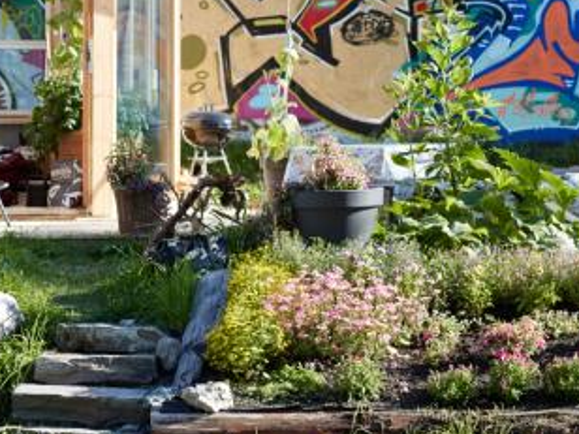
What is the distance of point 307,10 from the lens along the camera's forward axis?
861 inches

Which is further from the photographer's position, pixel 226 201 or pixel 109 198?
pixel 109 198

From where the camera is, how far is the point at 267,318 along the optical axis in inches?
315

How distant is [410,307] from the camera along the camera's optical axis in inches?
324

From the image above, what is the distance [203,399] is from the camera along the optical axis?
7.44 meters

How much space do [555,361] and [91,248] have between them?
4025mm

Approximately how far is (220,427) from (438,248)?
255 cm

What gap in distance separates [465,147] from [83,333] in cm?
272

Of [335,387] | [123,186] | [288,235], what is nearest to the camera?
[335,387]

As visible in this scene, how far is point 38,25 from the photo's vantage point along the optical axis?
68.7ft

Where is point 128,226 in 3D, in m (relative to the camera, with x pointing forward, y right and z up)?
(11.59, -1.13, -0.07)

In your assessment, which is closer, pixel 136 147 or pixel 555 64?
pixel 136 147

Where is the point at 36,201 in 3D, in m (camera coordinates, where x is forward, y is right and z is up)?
(14.49, -2.23, 0.13)

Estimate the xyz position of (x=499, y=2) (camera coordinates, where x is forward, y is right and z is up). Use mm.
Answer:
(22061, 2793, 2858)

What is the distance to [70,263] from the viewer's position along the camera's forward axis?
10267mm

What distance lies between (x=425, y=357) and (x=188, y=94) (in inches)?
555

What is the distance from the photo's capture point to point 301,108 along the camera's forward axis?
2180 centimetres

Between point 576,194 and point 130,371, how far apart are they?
3.16m

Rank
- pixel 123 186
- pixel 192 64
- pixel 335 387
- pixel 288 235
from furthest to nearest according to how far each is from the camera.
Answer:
pixel 192 64, pixel 123 186, pixel 288 235, pixel 335 387

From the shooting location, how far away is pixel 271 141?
10213mm

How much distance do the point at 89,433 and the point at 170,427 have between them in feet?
1.76

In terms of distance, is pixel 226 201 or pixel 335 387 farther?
pixel 226 201

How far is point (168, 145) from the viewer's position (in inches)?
580
